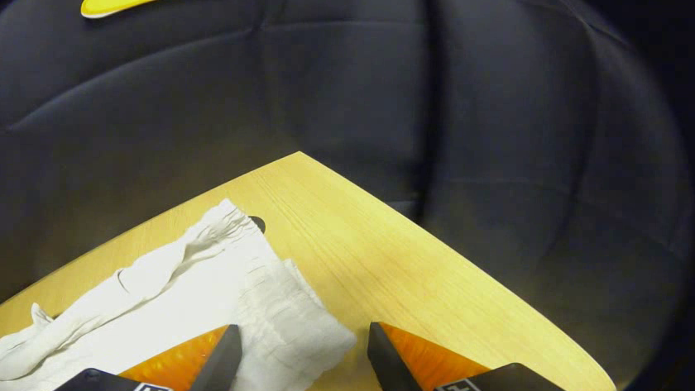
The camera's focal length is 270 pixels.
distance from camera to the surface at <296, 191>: 343 mm
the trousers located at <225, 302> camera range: 169 mm
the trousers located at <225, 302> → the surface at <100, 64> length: 314 mm
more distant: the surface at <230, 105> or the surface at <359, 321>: The surface at <230, 105>
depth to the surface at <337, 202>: 316 mm
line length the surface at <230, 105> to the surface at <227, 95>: 17 mm
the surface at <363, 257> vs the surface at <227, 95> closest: The surface at <363, 257>
